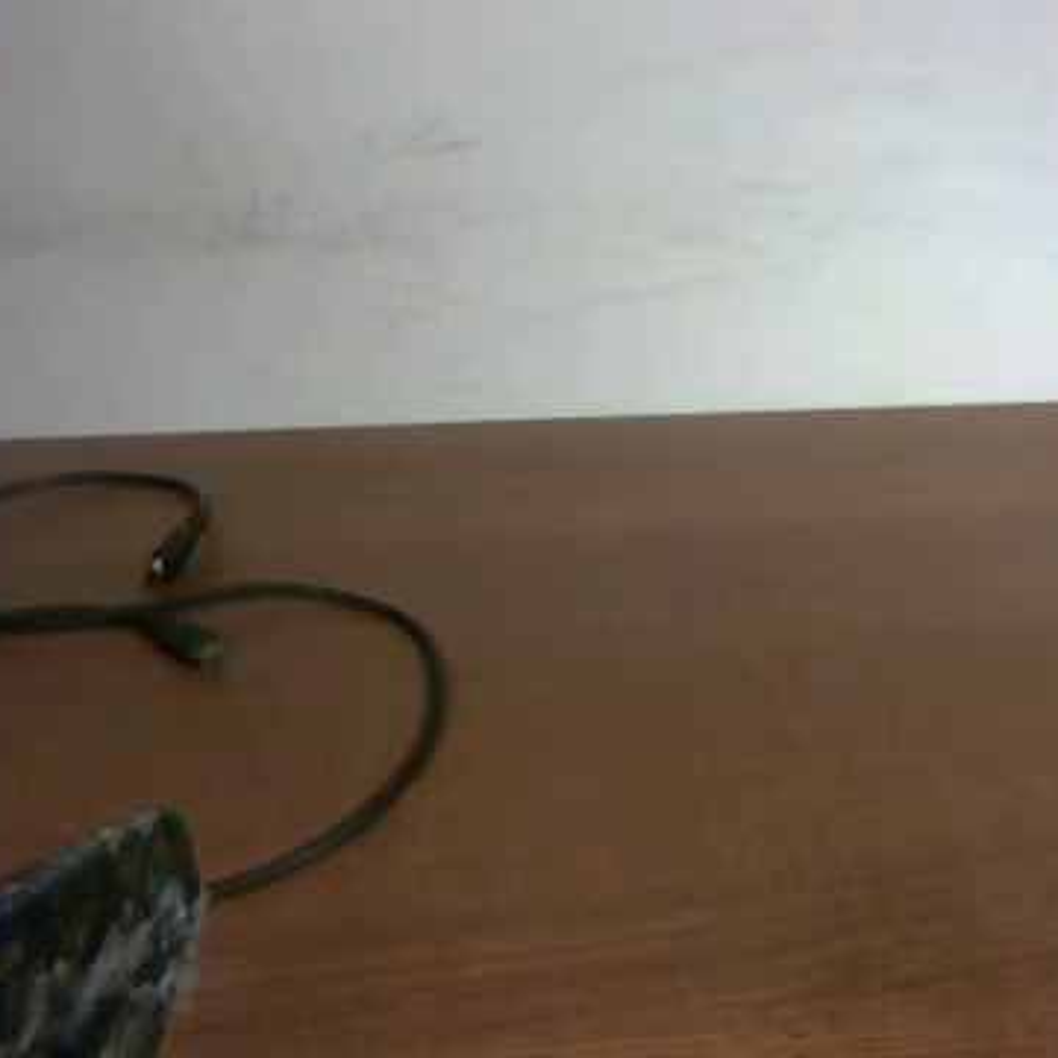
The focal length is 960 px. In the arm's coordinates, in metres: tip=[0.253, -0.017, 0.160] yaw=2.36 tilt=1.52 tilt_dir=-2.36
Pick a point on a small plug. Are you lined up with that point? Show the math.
Small plug: pixel (183, 642)
Where the gripper would land, going straight down: below the image
Offset right in the image ≈ -0.205 m
Offset up in the image ≈ 0.261 m
Image right, in the arm's axes = (cos(yaw), sin(yaw)) = (cos(2.36), sin(2.36)) = (-0.710, 0.704)
Image up, in the arm's axes = (-sin(yaw), cos(yaw)) = (-0.704, -0.710)
Move = offset right × image right + offset up × image up = -0.205 × (-0.710, 0.704) + 0.261 × (-0.704, -0.710) = (-0.038, -0.330) m
Target = tip + move = (0.253, -0.017) + (-0.038, -0.330) = (0.215, -0.347) m
Length of the move = √((-0.038)² + (-0.330)²) = 0.332 m
Lined up (within 0.02 m)? 0.332 ≥ 0.02, so no
